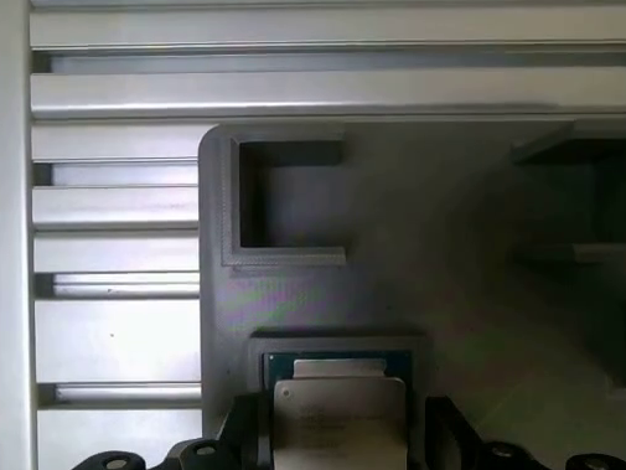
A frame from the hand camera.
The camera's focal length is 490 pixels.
Input: What's the distance from my viewpoint to the cpu, in cm?
Output: 14.8 centimeters.
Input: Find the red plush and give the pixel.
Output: Red plush not found.
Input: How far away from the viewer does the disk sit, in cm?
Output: Not in frame.
Input: How far does the camera sit from pixel (356, 36), in cm?
Output: 17.4 centimeters.
